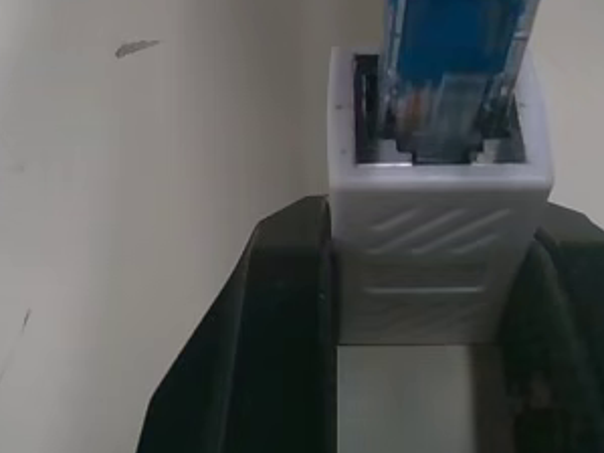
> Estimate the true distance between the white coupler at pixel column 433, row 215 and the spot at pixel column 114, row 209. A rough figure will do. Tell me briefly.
Somewhere around 5 cm.
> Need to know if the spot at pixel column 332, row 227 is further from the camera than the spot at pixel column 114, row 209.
No.
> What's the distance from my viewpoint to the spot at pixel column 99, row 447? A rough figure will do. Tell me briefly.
Maybe 9 cm.
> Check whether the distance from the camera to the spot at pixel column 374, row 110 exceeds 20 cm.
No.
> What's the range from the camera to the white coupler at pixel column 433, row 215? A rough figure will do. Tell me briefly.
I'd estimate 7 cm.
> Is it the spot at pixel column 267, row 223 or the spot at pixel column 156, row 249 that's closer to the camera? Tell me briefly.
The spot at pixel column 267, row 223 is closest.
